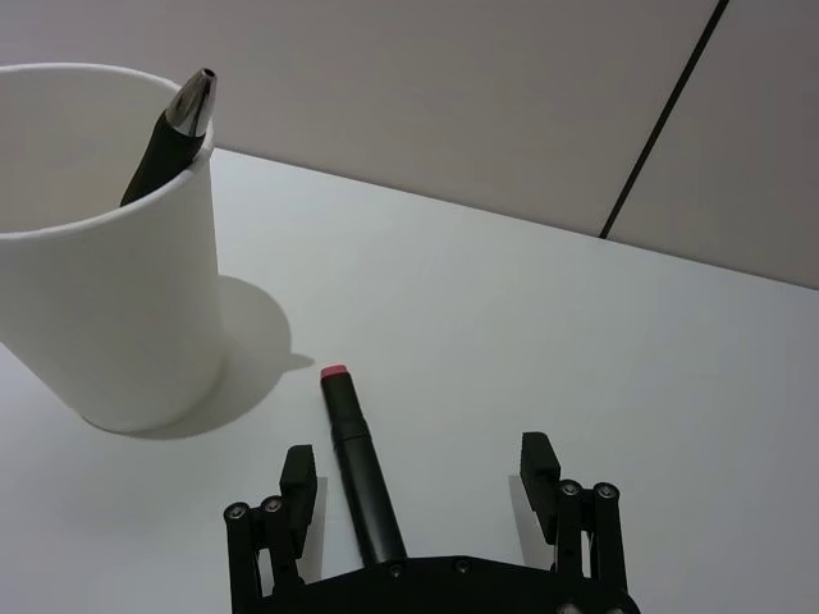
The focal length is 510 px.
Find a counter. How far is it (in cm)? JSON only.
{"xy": [614, 372], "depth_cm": 25.4}
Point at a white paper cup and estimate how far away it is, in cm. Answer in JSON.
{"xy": [109, 256], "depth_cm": 12.7}
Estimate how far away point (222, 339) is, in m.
0.22
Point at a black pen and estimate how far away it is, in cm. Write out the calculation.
Position in the image: (351, 467)
Edge pixels: (339, 471), (378, 459)
Span in pixels = sqrt((378 - 339)^2 + (471 - 459)^2) = 41 px
True span ≈ 1.6 cm
Depth = focal length * true span / span in pixels = 510 * 1.6 / 41 = 19.9 cm
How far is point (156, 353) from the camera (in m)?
0.17
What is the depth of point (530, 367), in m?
0.25
